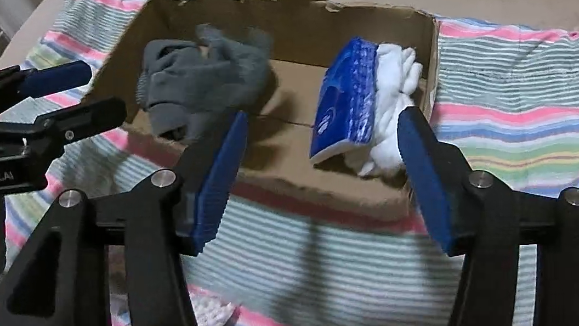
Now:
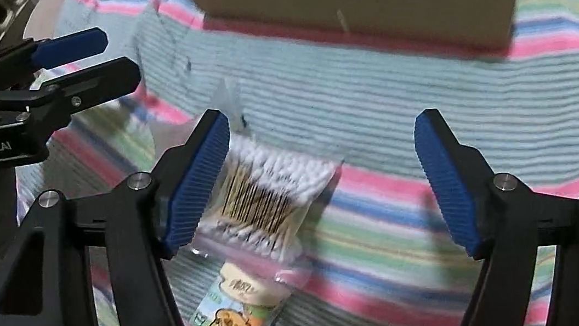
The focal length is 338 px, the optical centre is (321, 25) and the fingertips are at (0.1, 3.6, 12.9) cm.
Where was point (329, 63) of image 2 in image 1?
[230, 217]
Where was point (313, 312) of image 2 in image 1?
out of view
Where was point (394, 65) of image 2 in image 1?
[290, 230]
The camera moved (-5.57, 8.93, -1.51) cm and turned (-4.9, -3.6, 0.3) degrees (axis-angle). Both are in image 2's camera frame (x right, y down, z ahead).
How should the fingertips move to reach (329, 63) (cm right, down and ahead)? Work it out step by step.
Match in image 1: (230, 217)
Lens distortion: too large to triangulate
Estimated depth: about 23.2 cm
Right of the camera = (x - centre x) * depth / focal length = (329 - 321) * 23.2 / 338 = 0.5 cm
Down from the camera = (y - centre y) * depth / focal length = (63 - 25) * 23.2 / 338 = 2.6 cm
From the fingertips = (right, down, depth) - fingertips = (0.5, 2.6, 23.2) - (0.1, 3.6, 12.9) = (0.4, -1.0, 10.3) cm
Would closing now pinch that exact spot? no
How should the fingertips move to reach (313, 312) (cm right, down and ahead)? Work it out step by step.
Match in image 1: out of view, so can't triangulate
Estimated depth: about 15.1 cm
Right of the camera: about -0.5 cm
Down from the camera: about 17.6 cm
From the fingertips = (right, down, depth) - fingertips = (-0.5, 17.6, 15.1) - (0.1, 3.6, 12.9) = (-0.6, 14.0, 2.2) cm
Would closing now pinch that exact spot? no
